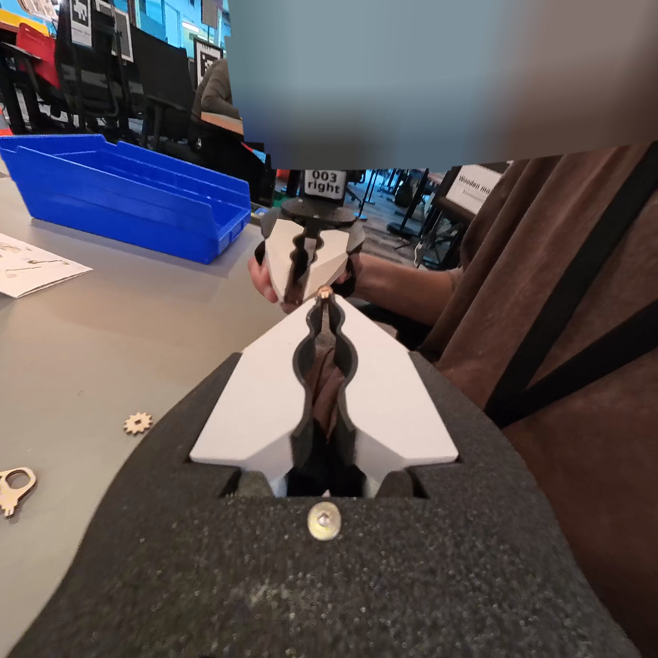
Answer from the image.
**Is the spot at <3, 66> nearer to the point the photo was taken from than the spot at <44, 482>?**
No.

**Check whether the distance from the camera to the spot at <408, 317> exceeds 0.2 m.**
Yes.

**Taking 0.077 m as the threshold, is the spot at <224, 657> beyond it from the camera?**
No.

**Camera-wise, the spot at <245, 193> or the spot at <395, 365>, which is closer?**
The spot at <395, 365>.

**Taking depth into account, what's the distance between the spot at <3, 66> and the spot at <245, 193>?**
3.101 m.

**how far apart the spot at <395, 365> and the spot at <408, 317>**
0.327 m.

